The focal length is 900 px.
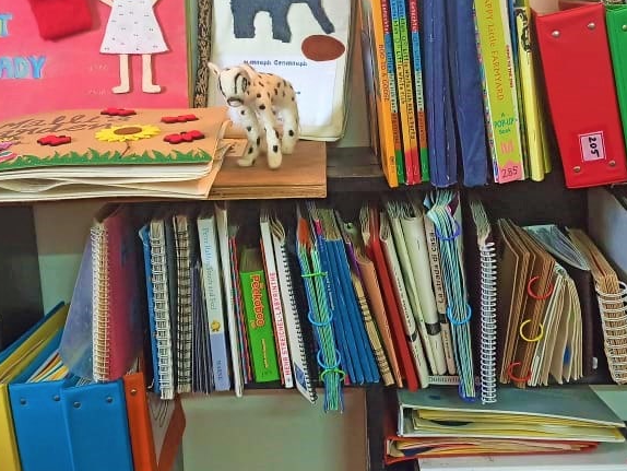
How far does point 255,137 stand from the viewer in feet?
4.23

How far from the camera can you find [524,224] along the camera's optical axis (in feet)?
5.19

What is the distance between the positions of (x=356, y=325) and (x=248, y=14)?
0.54m

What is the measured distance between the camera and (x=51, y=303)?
5.53 feet

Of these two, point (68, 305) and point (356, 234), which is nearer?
point (356, 234)

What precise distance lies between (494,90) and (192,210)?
1.61 ft

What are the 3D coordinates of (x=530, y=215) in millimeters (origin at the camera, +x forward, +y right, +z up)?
(1576, 377, 34)

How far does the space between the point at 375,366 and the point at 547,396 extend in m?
0.32

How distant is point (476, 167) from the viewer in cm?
128

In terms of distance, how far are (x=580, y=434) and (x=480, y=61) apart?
0.61 m

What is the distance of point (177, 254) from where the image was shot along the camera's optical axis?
135 centimetres

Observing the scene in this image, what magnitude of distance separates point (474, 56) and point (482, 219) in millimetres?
251

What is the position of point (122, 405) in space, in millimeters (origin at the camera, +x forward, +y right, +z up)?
(1361, -287, -256)

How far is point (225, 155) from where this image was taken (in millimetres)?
1348

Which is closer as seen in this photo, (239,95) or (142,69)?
(239,95)

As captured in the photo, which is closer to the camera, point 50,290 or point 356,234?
point 356,234

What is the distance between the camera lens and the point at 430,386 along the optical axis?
144 cm

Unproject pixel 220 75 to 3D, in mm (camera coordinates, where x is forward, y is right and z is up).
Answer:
(1254, -130, 222)

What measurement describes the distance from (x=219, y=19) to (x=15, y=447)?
2.48 feet

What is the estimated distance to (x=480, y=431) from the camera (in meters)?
1.42

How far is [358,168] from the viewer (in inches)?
54.0
